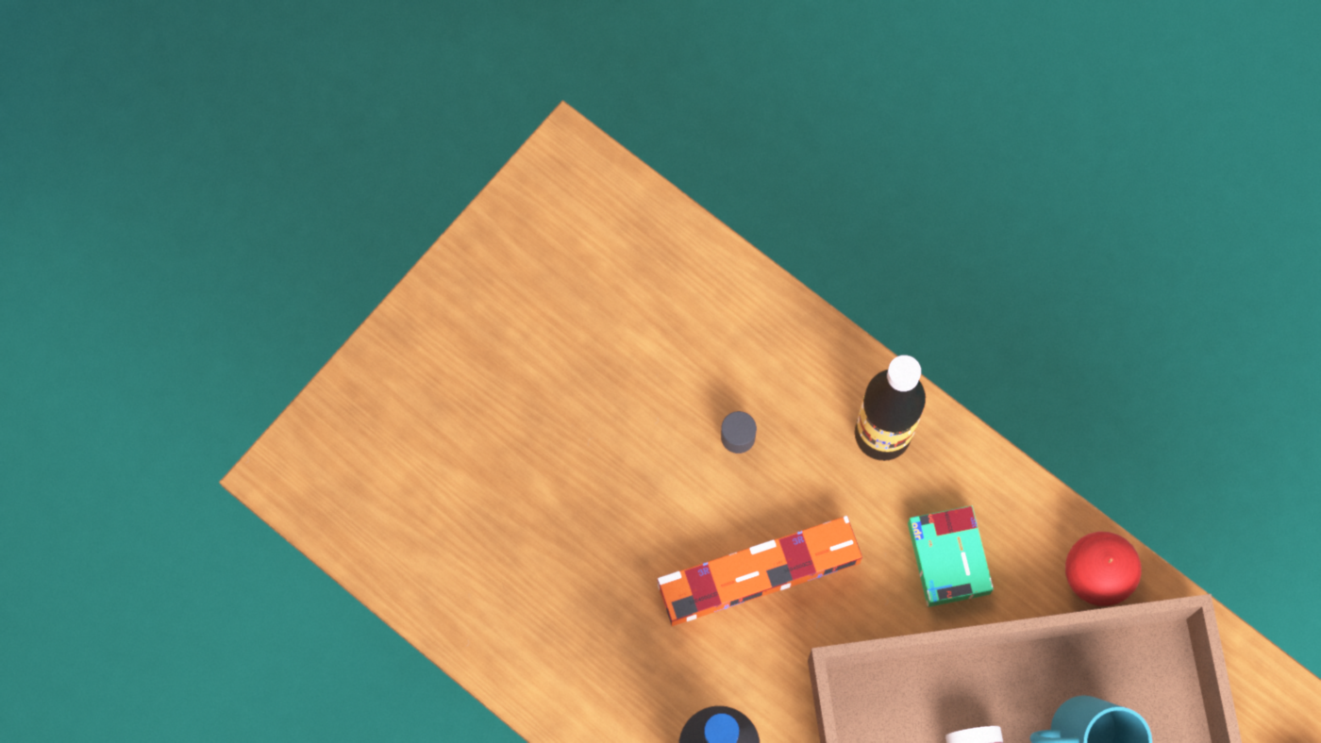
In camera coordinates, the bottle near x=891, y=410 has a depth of 2.17 m.
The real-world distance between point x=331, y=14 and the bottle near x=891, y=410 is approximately 1.42 m.
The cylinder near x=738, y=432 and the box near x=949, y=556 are 0.25 m apart.
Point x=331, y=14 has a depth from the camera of 3.27 m.
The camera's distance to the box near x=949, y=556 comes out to 2.27 m.
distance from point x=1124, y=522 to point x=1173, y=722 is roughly 0.83 m
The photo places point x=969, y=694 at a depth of 2.25 m.
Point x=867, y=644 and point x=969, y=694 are 0.14 m apart.
